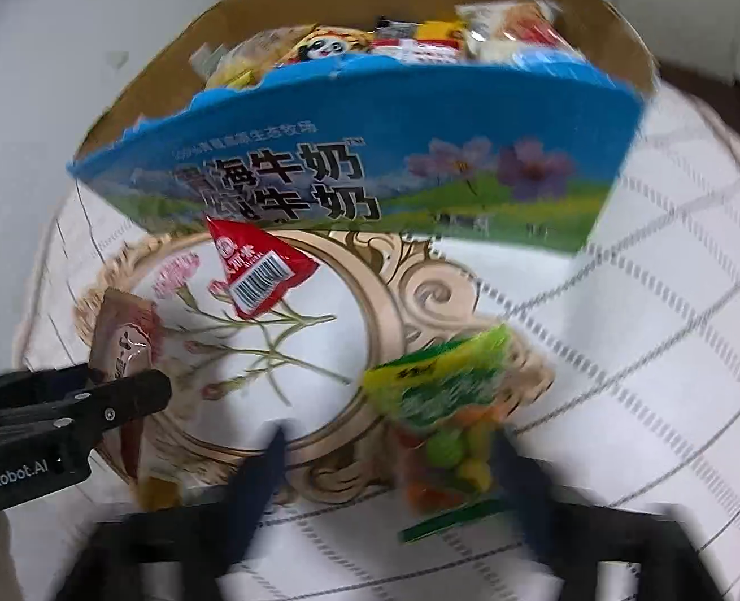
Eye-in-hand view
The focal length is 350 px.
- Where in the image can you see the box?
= (335, 190)
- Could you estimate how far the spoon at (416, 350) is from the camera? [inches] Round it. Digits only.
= not in this picture
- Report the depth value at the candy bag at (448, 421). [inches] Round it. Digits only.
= 6
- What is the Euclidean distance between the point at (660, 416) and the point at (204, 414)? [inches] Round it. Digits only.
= 10
